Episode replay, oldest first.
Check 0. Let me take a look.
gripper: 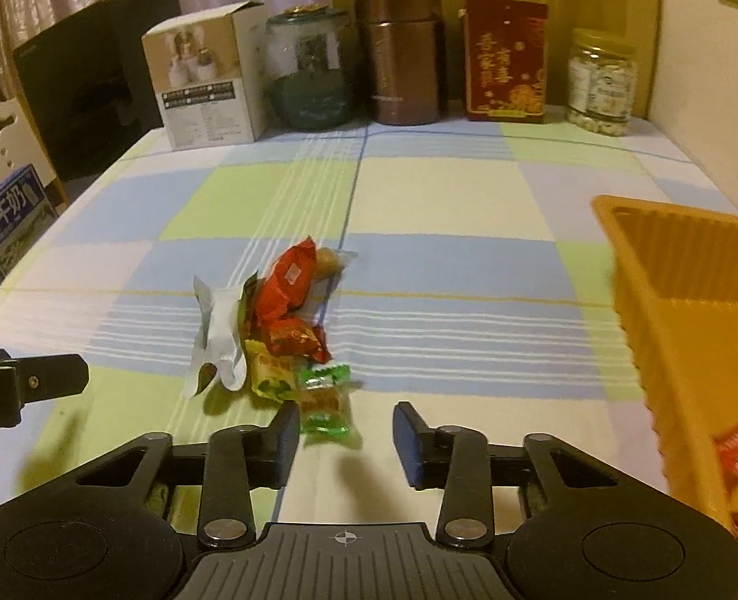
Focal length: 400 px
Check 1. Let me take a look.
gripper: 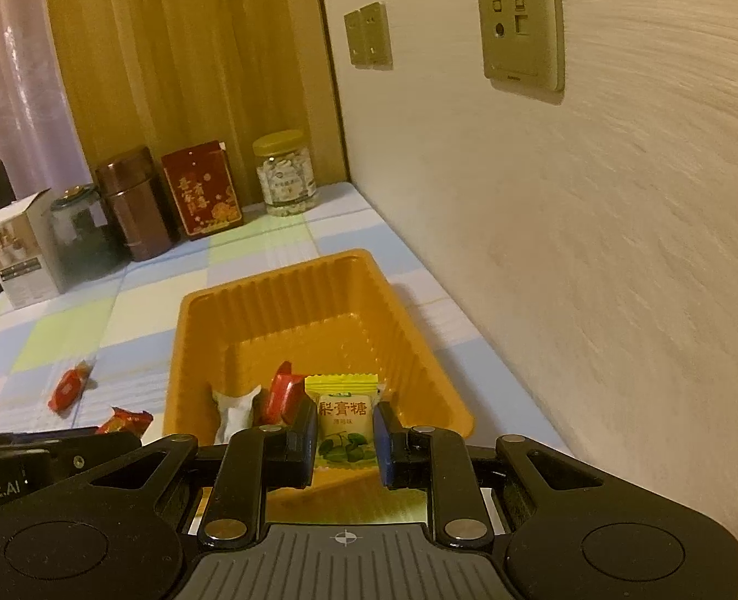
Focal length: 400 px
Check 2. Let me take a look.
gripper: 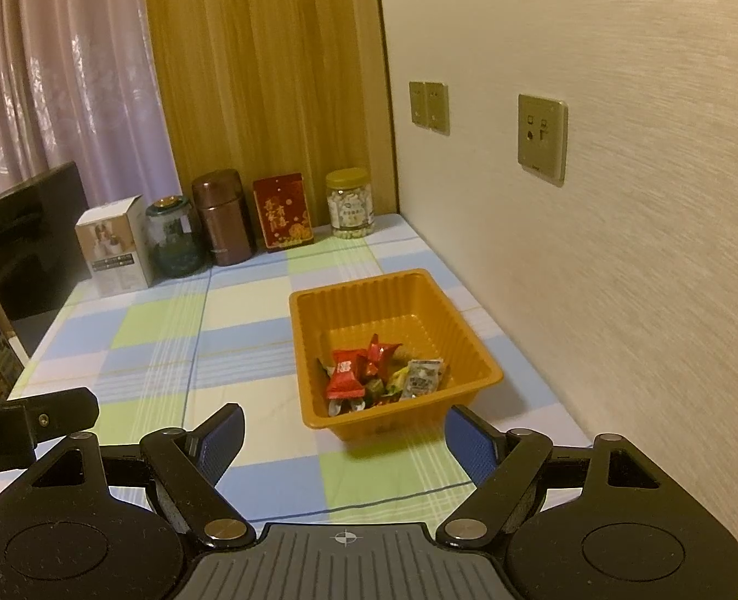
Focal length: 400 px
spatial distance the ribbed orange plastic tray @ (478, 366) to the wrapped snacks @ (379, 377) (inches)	4.8
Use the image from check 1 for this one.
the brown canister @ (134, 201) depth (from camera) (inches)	24.3
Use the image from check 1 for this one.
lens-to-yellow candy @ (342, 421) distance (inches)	5.3
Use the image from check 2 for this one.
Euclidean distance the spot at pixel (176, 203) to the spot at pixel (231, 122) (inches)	8.5
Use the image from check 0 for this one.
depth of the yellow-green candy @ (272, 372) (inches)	8.5
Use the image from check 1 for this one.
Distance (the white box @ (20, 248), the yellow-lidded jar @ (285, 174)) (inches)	20.5
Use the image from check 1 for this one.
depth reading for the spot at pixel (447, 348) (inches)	16.1
